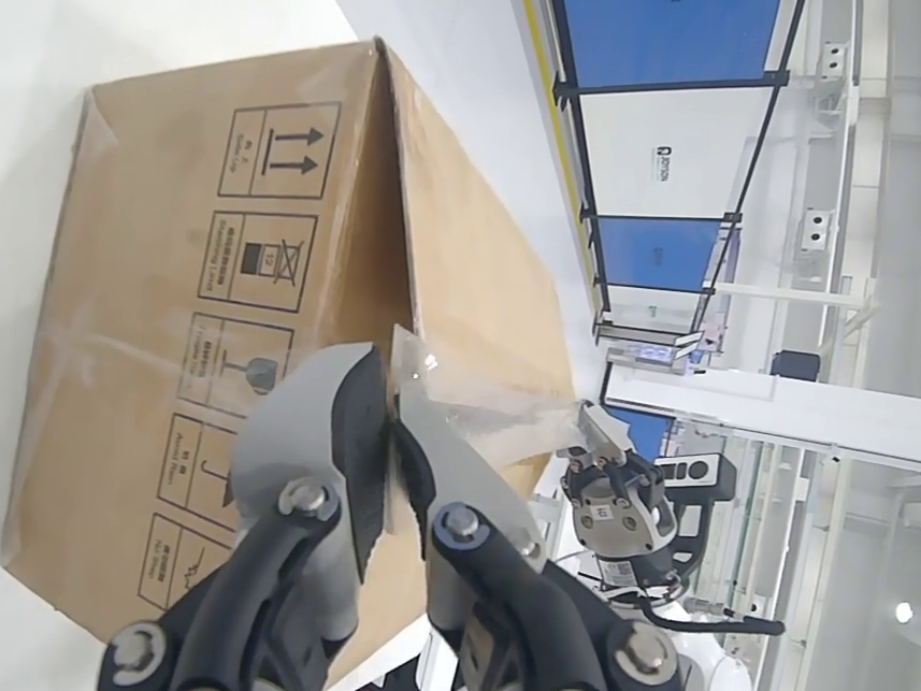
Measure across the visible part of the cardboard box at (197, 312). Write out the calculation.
Physical size ~ 23.4 cm
Edges: (26, 404), (473, 166)
Size in the image = sqrt((473 - 26)**2 + (404 - 166)**2) = 506 px
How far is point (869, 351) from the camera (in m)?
4.540
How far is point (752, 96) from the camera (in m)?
2.583
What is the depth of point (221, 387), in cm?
18.2
